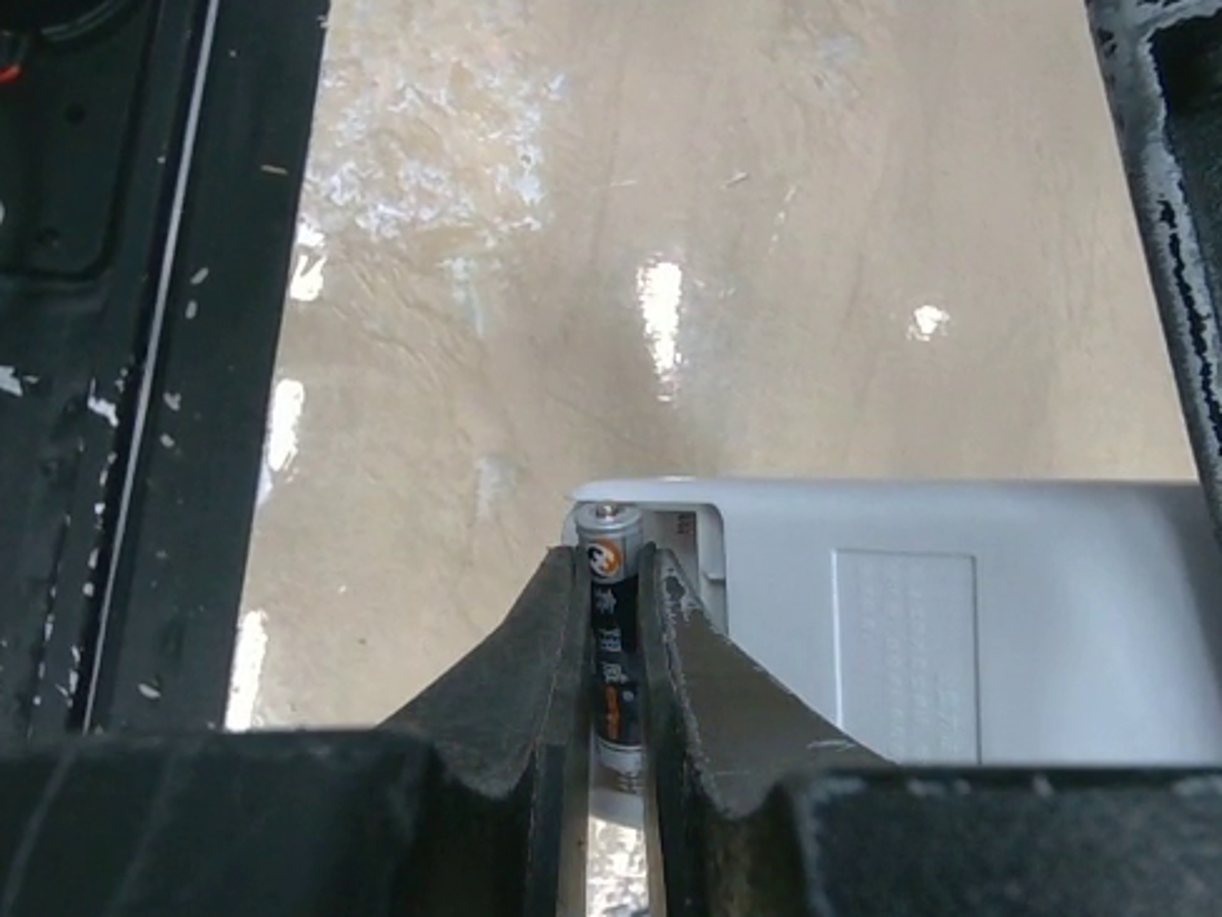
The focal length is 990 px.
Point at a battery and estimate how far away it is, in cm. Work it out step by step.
Position in the image: (609, 527)
Edges: (608, 504), (608, 775)
Span in the image = 775 - 504 = 271 px
Real span ≈ 3.7 cm
Depth = focal length * real span / span in the image = 990 * 3.7 / 271 = 13.5 cm
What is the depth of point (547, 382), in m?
0.31
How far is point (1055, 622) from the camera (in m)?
0.11
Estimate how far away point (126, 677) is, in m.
0.28
